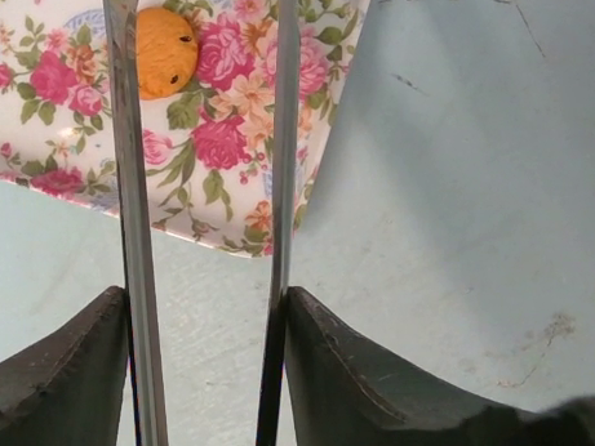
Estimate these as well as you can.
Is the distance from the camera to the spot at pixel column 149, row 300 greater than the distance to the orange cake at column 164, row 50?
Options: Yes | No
No
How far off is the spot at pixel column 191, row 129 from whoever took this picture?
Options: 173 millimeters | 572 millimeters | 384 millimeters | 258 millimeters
258 millimeters
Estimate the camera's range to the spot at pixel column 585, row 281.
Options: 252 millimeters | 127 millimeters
252 millimeters
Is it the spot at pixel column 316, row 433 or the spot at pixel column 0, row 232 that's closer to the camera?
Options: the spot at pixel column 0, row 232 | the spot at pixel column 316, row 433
the spot at pixel column 316, row 433
